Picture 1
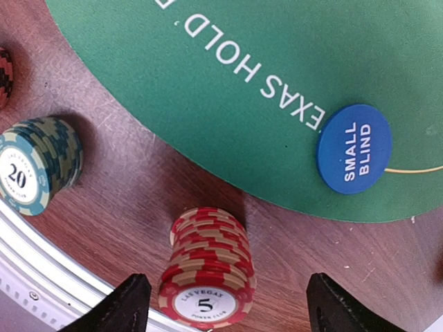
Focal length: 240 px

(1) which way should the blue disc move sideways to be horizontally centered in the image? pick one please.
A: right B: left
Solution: B
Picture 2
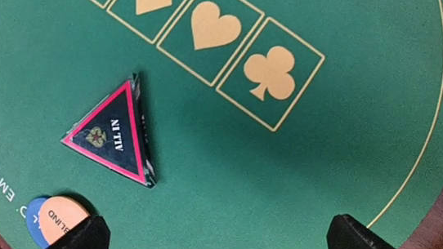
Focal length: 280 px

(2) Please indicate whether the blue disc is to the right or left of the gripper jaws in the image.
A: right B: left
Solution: B
